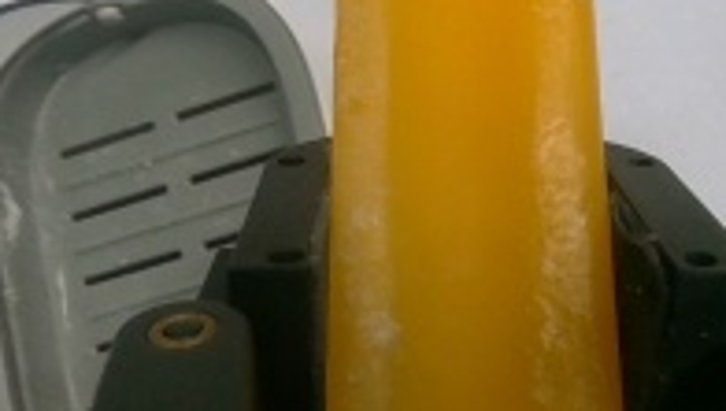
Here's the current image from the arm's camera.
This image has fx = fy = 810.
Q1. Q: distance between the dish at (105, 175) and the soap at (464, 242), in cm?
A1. Just about 13.6 centimeters.

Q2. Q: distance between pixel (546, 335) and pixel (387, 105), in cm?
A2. Just about 3.1 centimeters.

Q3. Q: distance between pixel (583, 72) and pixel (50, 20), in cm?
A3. Just about 14.2 centimeters.

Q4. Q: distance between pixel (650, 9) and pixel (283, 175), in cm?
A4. Just about 18.4 centimeters.

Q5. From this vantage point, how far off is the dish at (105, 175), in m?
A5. That's 0.200 meters.

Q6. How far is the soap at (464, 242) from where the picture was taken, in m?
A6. It's 0.086 meters away.

